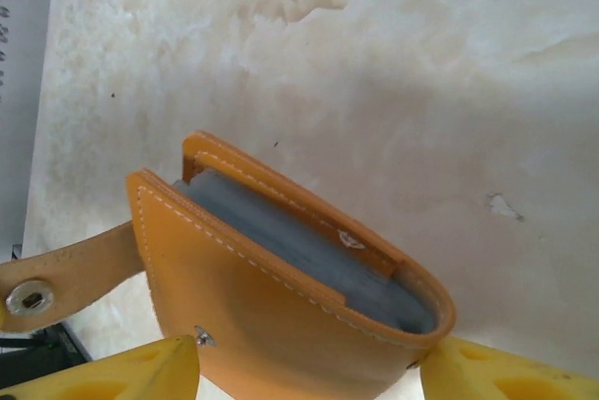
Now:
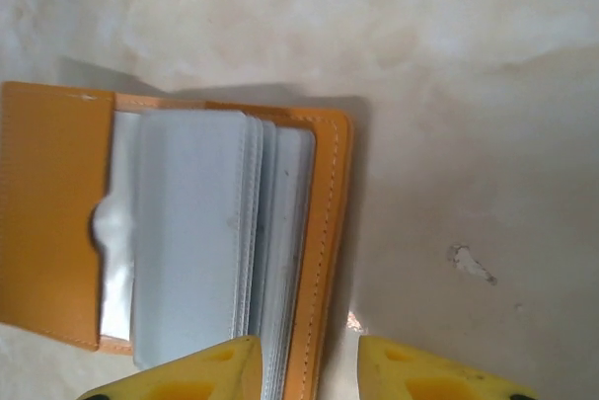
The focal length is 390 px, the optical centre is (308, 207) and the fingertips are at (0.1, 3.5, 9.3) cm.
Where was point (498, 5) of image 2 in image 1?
[523, 12]
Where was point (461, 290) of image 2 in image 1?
[495, 229]
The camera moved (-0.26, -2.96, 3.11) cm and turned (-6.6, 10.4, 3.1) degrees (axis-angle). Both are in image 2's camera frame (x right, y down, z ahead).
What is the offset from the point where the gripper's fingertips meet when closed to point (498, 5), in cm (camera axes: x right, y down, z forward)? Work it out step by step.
Match in image 1: (523, 12)
Lens distortion: small
Corrected for the turn = (523, 12) rotated by (6.6, -10.4, -3.1) degrees = (437, -39)
Shift in x = 437 - 498 = -61 px
Pixels from centre = 437 - 308 = 129 px
Depth = (focal length · move right - pixels from centre · move ahead) / shift = (390 · (-0.26) - 129 · 3.11) / (-61) = (-101.4 - 401.19) / (-61) = -502.59 / (-61) = 8.2 cm
Right of the camera = (x - centre x) · depth / focal length = (498 - 308) · 8.2 / 390 = 4.0 cm
Down from the camera = (y - centre y) · depth / focal length = (5 - 207) · 8.2 / 390 = -4.2 cm
Offset = (right, down, depth) - fingertips = (4.0, -4.2, 8.2) - (0.1, 3.5, 9.3) = (3.9, -7.7, -1.1) cm
Between the fingers? no
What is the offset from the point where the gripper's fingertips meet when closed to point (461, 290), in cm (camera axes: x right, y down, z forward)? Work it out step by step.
Match in image 1: (495, 229)
Lens distortion: small
Corrected for the turn = (495, 229) rotated by (6.6, -10.4, -3.1) degrees = (414, 176)
Shift in y = 176 - 290 = -114 px
Pixels from centre = 176 - 207 = -31 px
Depth = (focal length · move down - pixels from centre · move ahead) / shift = (390 · (-2.96) - (-31) · 3.11) / (-114) = (-1154.4 - (-96.41)) / (-114) = -1057.99 / (-114) = 9.3 cm
Right of the camera = (x - centre x) · depth / focal length = (461 - 308) · 9.3 / 390 = 3.6 cm
Down from the camera = (y - centre y) · depth / focal length = (290 - 207) · 9.3 / 390 = 2.0 cm
Offset = (right, down, depth) - fingertips = (3.6, 2.0, 9.3) - (0.1, 3.5, 9.3) = (3.5, -1.5, 0.0) cm
Between the fingers? maybe
